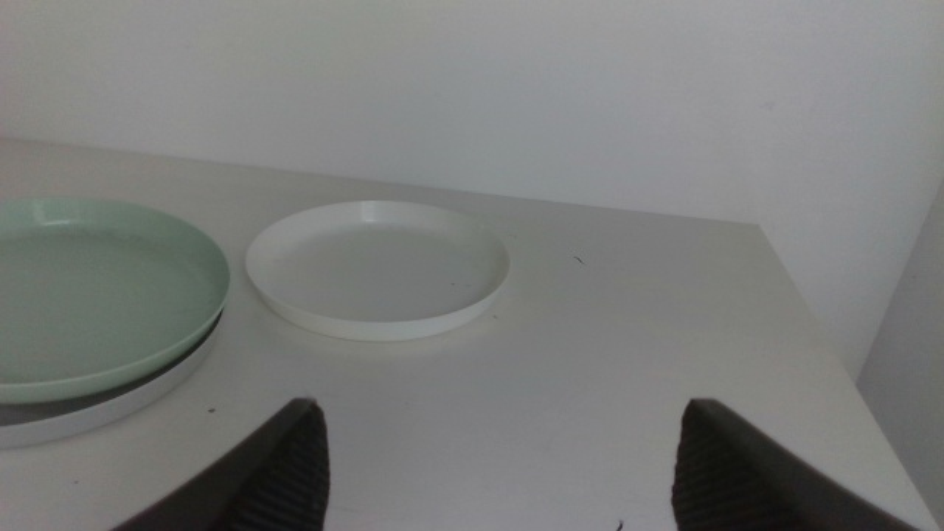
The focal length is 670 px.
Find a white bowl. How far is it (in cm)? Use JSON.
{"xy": [376, 269], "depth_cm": 49.5}
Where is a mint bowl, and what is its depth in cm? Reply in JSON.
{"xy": [89, 288], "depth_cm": 44.1}
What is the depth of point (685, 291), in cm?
51.5
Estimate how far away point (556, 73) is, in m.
0.590
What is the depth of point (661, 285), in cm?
52.2
